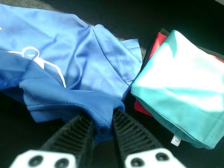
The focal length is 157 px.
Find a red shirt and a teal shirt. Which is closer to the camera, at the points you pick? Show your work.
Red shirt: at (158, 44), depth ≈ 27.8 cm
Teal shirt: at (182, 91), depth ≈ 24.4 cm
Compare the depths: 24.4 < 27.8
Closer: teal shirt
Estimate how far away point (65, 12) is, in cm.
28.6
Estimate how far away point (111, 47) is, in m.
0.286
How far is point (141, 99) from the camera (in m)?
0.239
